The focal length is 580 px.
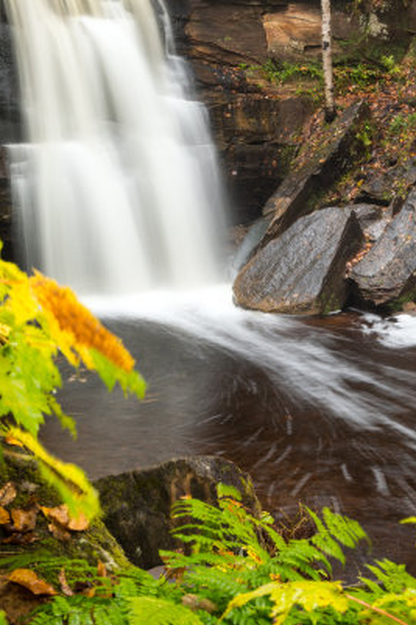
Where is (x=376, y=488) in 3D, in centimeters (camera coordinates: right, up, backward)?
(139, -146, -483)

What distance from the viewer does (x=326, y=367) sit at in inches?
318

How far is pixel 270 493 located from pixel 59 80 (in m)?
11.7

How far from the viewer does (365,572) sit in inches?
143

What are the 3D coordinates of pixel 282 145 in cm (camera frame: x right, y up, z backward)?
(186, 419, -1521)

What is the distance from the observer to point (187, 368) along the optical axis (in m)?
7.96

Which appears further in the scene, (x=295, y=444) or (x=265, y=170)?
(x=265, y=170)

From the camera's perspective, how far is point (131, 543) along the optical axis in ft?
9.74

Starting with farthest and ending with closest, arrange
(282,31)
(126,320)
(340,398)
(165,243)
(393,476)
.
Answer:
(282,31)
(165,243)
(126,320)
(340,398)
(393,476)

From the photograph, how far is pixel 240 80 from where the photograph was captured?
15.4 meters

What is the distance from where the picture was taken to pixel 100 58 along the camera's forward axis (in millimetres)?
14094

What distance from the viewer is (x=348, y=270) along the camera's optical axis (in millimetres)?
11107

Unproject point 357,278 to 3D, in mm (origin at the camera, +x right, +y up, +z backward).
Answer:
(2702, 603, -10869)

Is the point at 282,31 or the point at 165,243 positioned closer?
the point at 165,243

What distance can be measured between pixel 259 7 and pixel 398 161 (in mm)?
6477

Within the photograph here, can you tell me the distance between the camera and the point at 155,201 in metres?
13.5

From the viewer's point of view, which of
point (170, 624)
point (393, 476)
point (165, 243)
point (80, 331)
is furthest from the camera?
point (165, 243)

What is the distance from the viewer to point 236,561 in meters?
1.76

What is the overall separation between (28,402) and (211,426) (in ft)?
16.1

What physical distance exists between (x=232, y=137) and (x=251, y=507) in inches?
493

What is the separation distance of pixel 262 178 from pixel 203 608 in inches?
569

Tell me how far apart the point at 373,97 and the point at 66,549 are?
15.5m

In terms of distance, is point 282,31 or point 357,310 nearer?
point 357,310
